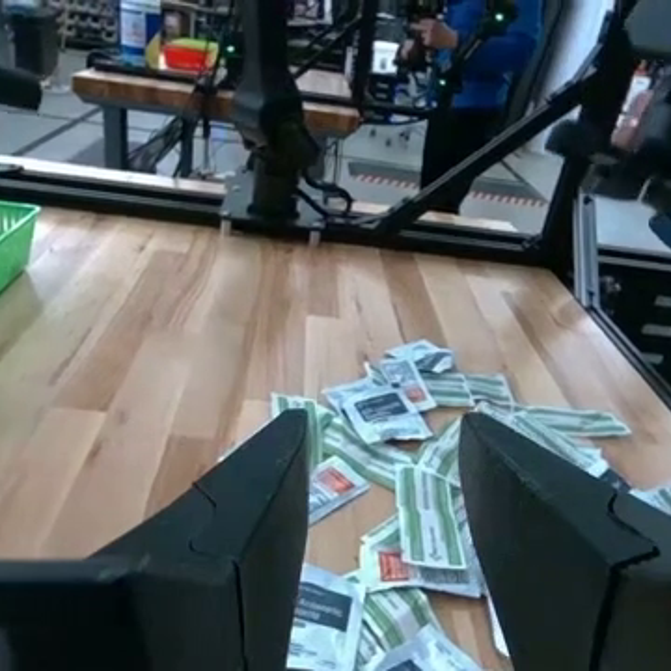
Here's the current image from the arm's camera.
Left or right: where is the green-and-white strip at column 433, row 547 relative to the jaws?
right
The gripper tips — how far from the white packet at column 328, row 608 (mm)? Just the number.
222
Up-down offset from the TCP line to the green-and-white strip at column 433, row 547, per the wrist camera (mm)? Just the number. Positive means down.
+172
